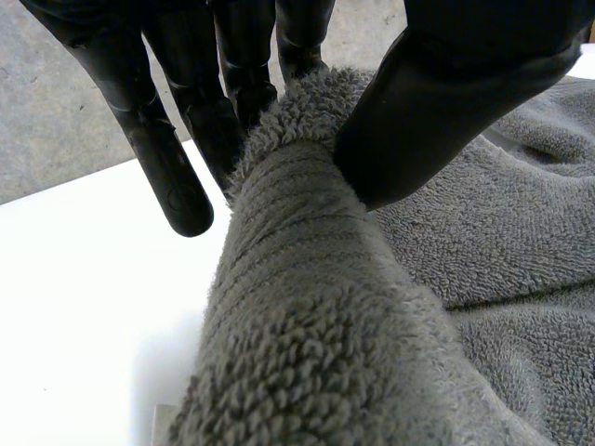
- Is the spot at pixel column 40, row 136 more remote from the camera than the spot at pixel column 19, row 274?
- Yep
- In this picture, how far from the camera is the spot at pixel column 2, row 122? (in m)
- 0.517 m
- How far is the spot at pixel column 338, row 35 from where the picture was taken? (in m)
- 0.729 m
